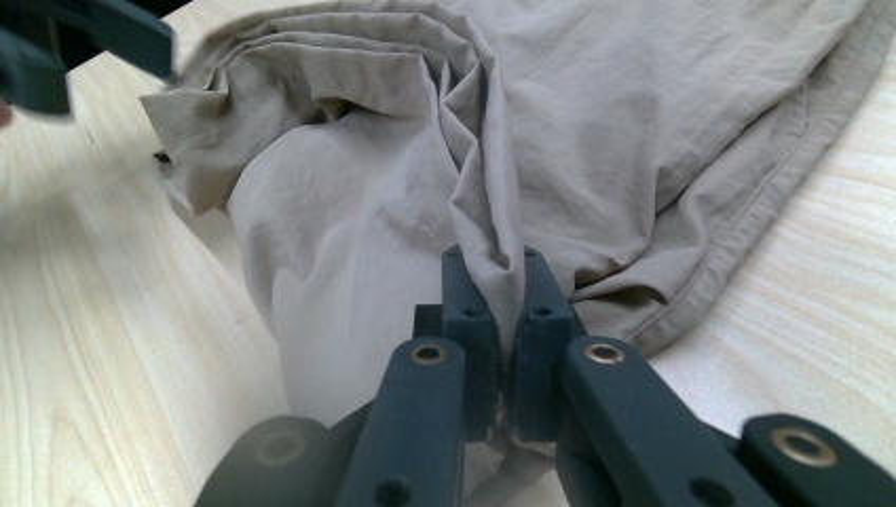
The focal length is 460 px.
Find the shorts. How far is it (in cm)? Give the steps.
Location: (654, 127)
Endpoints: (236, 231), (867, 89)
Size in the image = sqrt((867 - 236)^2 + (231 - 89)^2) = 647 px
True size ≈ 26.2 cm
Depth = focal length * true size / size in the image = 460 * 26.2 / 647 = 18.6 cm
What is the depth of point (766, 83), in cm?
17.3
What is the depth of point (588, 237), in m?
0.162
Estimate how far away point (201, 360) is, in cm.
18.7
